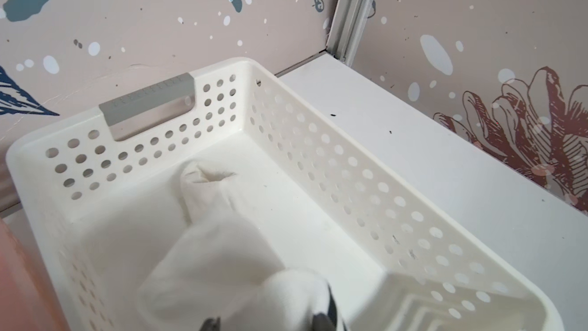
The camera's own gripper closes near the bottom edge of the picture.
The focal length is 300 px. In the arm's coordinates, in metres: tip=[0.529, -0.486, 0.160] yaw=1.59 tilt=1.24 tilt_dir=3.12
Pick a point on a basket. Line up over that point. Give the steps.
Basket: at (345, 157)
Where the gripper would land: (262, 327)
Gap right in the picture ≈ 0.076 m
Gap up in the picture ≈ 0.142 m
Picture right, in the arm's axes = (cos(yaw), sin(yaw)) = (cos(1.59), sin(1.59)) = (-0.019, 1.000)
Picture up, in the arm's axes = (-sin(yaw), cos(yaw)) = (-1.000, -0.019)
Move = gap right × picture right + gap up × picture up = 0.076 × (-0.019, 1.000) + 0.142 × (-1.000, -0.019) = (-0.143, 0.073) m
New position = tip + move = (0.529, -0.486) + (-0.143, 0.073) = (0.386, -0.413) m
Length of the move = √((-0.143)² + 0.073²) = 0.161 m
Already lined up (within 0.02 m)? 0.161 ≥ 0.02, so no
